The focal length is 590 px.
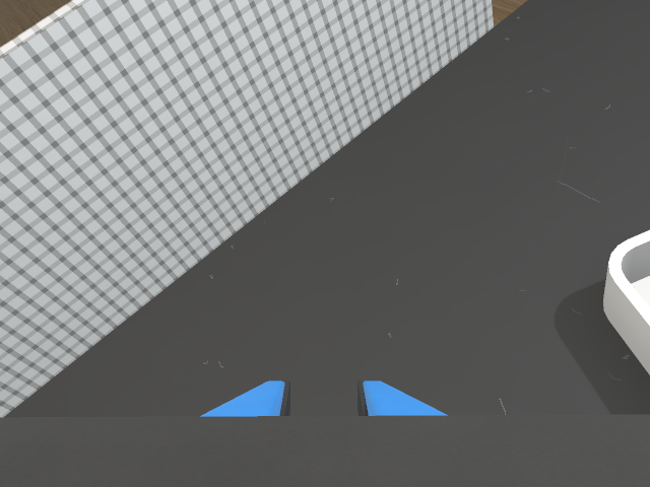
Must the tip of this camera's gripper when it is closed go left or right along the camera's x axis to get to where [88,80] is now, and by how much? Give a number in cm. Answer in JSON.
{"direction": "left", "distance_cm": 22.2}

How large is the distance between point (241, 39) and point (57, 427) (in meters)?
0.599

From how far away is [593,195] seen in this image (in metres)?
0.468

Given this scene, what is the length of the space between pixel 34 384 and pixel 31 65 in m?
0.387

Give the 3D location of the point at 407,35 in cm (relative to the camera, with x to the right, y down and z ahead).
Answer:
(10.8, -27.2, 77.4)

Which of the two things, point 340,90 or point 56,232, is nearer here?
point 56,232

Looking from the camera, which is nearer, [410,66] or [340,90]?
[340,90]

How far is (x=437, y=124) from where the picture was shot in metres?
0.564

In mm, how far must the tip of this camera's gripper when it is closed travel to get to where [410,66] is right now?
716

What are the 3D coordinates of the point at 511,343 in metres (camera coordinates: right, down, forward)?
(0.131, 0.070, 0.417)

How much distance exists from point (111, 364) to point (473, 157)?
1.193 ft

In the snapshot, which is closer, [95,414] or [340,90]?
[95,414]

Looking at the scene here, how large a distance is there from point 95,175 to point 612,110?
19.62 inches

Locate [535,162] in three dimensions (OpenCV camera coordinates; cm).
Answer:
(17.9, -6.8, 50.3)

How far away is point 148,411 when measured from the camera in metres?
0.471

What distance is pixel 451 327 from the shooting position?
0.437 meters

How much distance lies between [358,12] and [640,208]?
1.343ft

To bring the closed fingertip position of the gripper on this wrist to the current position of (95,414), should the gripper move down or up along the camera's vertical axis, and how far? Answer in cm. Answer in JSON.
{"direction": "down", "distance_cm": 9.8}

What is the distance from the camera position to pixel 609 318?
0.402 metres

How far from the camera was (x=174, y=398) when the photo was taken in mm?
471

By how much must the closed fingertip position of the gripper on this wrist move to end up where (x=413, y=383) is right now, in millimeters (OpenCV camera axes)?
(63, 58, 259)

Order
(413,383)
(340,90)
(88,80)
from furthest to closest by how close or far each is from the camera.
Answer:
(340,90), (88,80), (413,383)

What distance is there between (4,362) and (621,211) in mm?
646

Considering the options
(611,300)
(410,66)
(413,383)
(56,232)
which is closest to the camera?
(611,300)

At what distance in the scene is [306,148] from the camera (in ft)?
2.538

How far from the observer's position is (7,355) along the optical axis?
668mm

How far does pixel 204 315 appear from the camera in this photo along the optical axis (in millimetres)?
511
